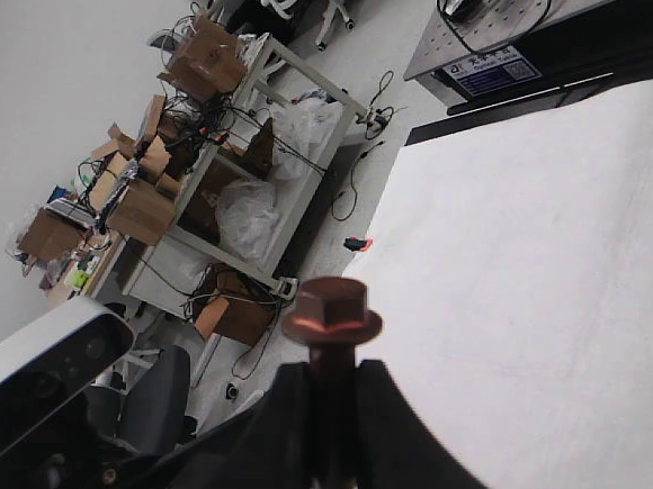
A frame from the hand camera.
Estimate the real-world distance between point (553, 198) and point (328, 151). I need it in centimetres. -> 210
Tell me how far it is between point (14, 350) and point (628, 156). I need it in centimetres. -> 50
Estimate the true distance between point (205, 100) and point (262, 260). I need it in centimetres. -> 76
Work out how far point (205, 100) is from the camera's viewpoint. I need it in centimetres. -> 236
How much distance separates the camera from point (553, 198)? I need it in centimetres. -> 54
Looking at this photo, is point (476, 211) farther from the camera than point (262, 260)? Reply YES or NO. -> NO
